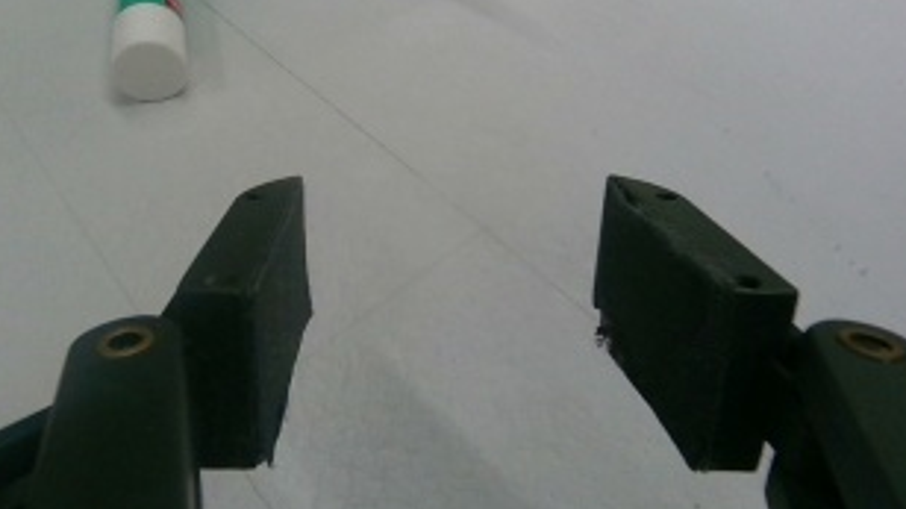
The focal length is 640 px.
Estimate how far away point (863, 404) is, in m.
0.058
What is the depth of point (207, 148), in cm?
21.7
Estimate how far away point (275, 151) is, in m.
0.216
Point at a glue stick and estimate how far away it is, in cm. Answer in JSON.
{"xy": [148, 25], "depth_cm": 22.4}
